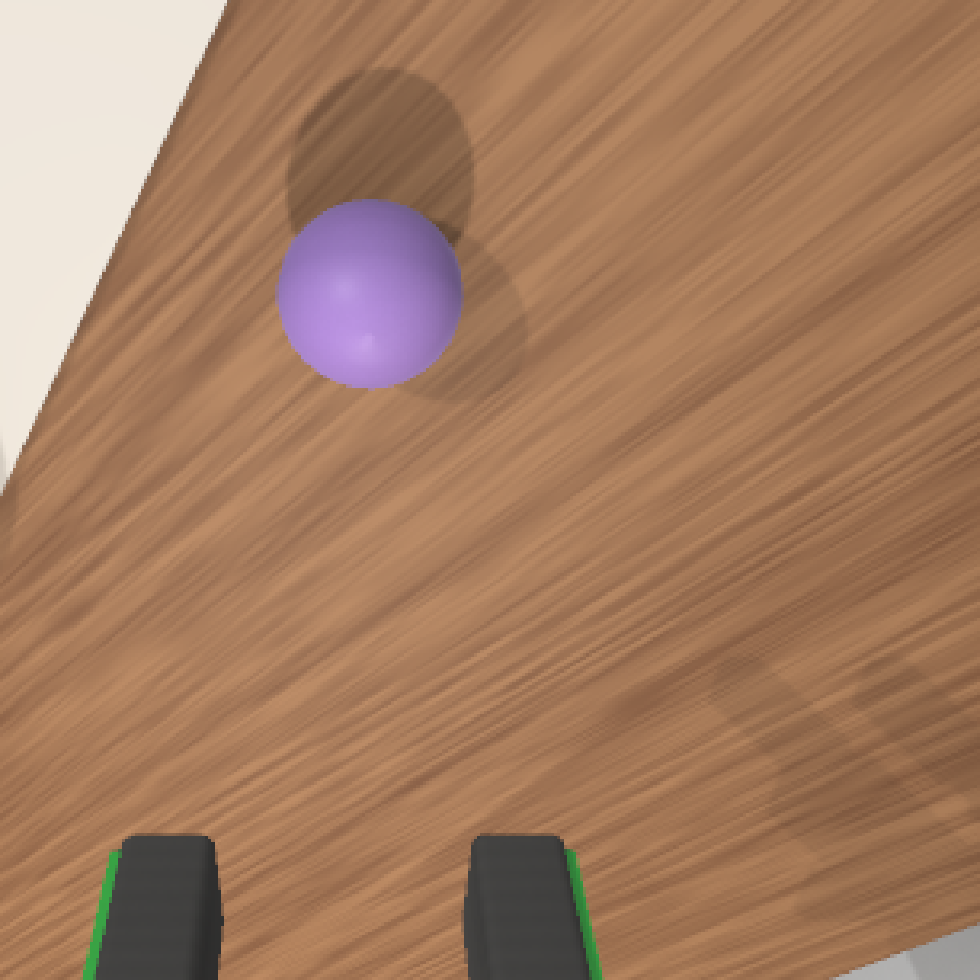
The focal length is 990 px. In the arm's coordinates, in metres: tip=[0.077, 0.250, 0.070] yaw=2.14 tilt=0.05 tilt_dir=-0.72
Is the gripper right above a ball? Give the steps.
Ball: pixel (369, 293)
Where the gripper would land: (369, 329)
Gap right in the picture ≈ 0.000 m
Gap up in the picture ≈ 0.007 m
Picture right, in the arm's axes = (cos(yaw), sin(yaw)) = (cos(2.14), sin(2.14)) = (-0.539, 0.842)
Picture up, in the arm's axes = (-sin(yaw), cos(yaw)) = (-0.842, -0.539)
Move = gap right × picture right + gap up × picture up = 0.000 × (-0.539, 0.842) + 0.007 × (-0.842, -0.539) = (-0.006, -0.004) m
New position = tip + move = (0.077, 0.250) + (-0.006, -0.004) = (0.071, 0.246) m
Length of the move = √((-0.006)² + (-0.004)²) = 0.007 m
Lined up (within 0.02 m)? 0.007 < 0.02, so yes
